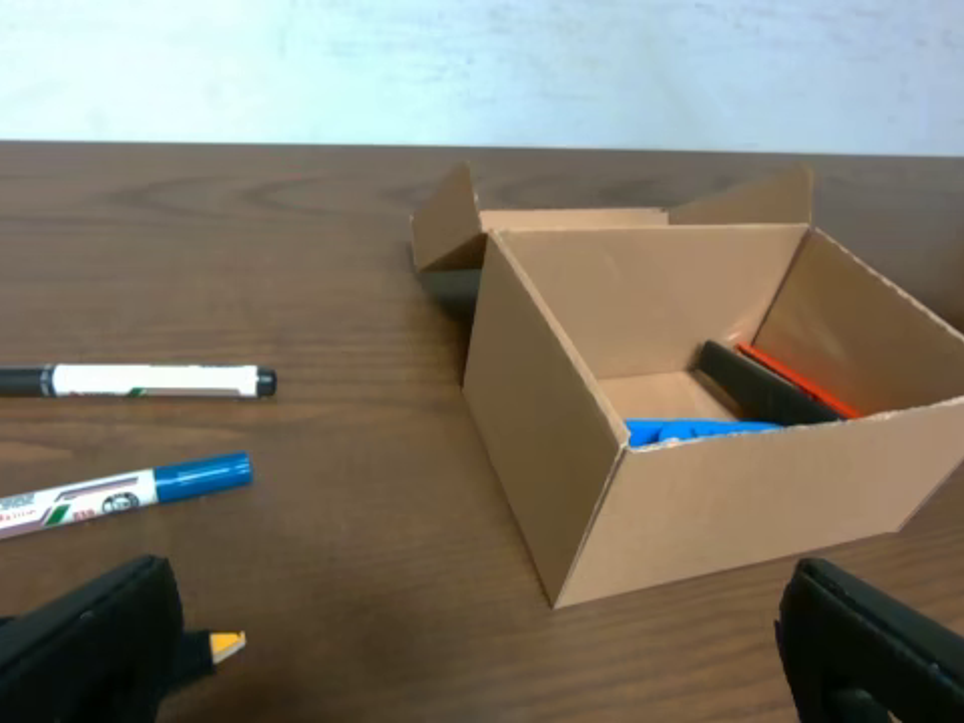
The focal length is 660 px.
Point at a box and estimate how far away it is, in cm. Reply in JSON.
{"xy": [615, 284], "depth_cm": 34.1}
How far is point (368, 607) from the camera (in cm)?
25.5
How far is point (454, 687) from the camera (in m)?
0.24
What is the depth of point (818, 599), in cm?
8.5
